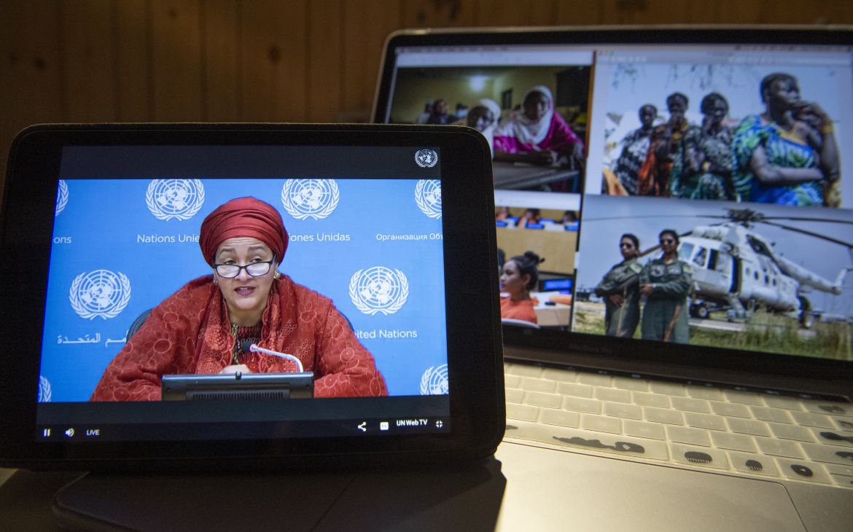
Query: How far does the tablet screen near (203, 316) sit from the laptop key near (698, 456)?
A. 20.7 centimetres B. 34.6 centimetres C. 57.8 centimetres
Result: A.
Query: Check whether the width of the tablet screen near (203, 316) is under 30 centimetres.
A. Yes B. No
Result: A.
